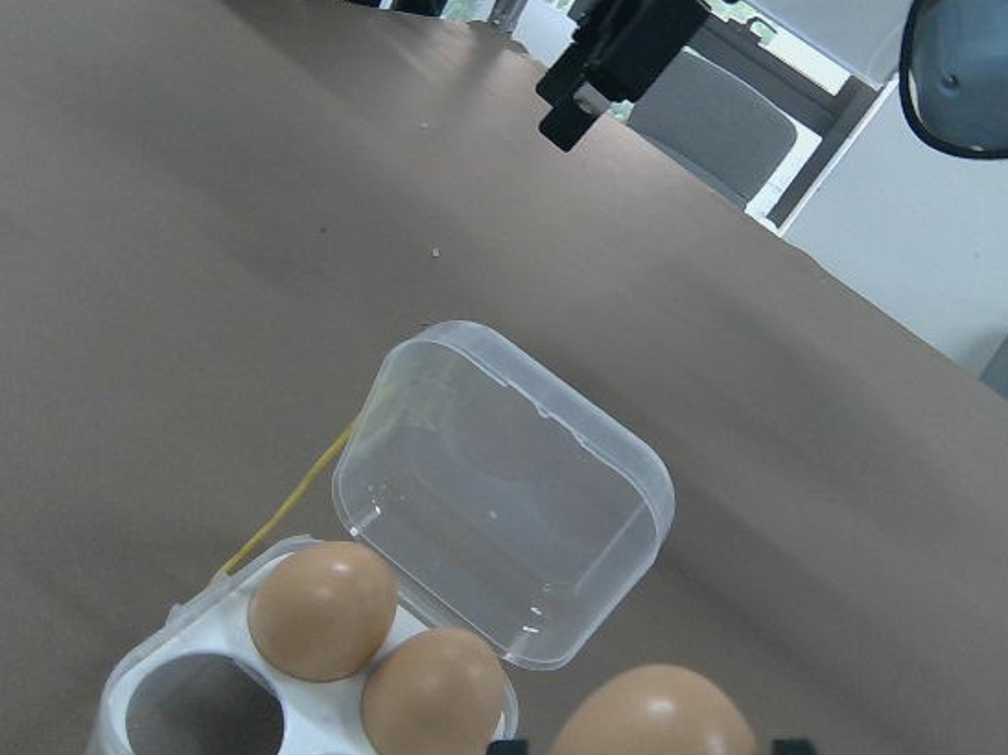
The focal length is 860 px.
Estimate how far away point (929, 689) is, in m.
0.486
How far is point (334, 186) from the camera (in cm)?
60.1
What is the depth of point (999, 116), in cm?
37.9
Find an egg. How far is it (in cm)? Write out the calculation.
Location: (325, 603)
Edge pixels: (274, 569), (375, 650)
Apparent size = √((375 − 274)² + (650 − 569)²) = 129 px
Physical size ≈ 3.9 cm
Depth = focal length × physical size / apparent size = 860 × 3.9 / 129 = 26.0 cm
